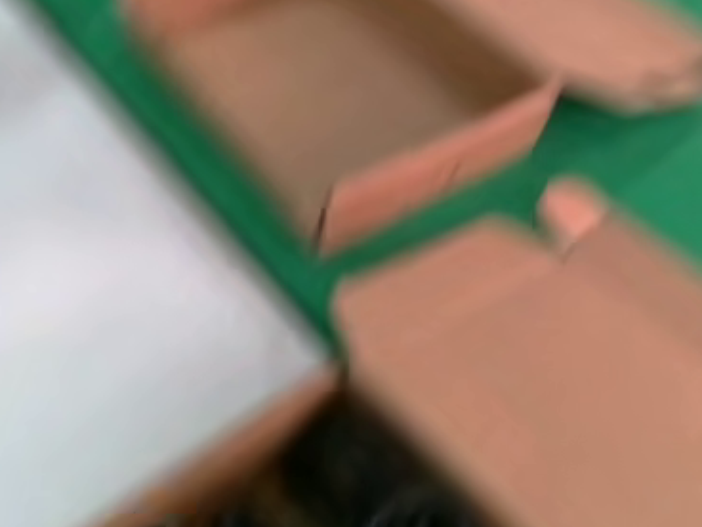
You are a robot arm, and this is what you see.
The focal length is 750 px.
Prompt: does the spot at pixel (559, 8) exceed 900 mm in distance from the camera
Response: No.

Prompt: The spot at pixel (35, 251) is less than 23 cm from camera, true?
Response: No.

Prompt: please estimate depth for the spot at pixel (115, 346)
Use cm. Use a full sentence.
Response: The spot at pixel (115, 346) sits 41.3 cm from the camera.

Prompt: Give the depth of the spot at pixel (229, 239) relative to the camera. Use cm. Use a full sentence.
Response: In this image, the depth of the spot at pixel (229, 239) is roughly 46.3 cm.

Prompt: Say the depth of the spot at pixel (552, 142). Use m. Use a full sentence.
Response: The camera is separated from the spot at pixel (552, 142) by 0.516 m.

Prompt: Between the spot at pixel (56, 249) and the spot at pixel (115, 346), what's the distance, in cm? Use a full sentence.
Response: distance from the spot at pixel (56, 249) to the spot at pixel (115, 346) is roughly 8.2 cm

